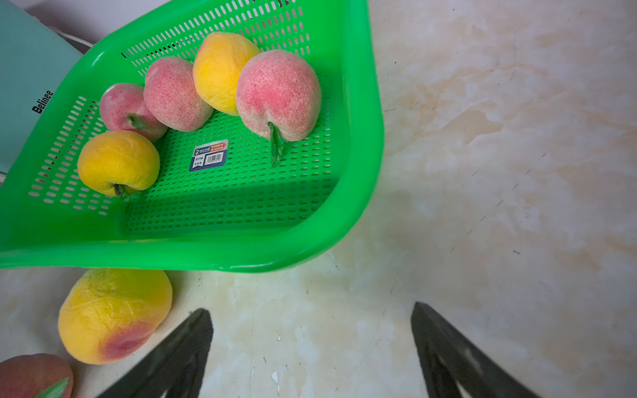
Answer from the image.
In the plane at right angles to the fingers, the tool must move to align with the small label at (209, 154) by five inches to the left and zero inches up.
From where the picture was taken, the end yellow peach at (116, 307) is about seven inches away.
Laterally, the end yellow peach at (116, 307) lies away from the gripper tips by six inches to the left.
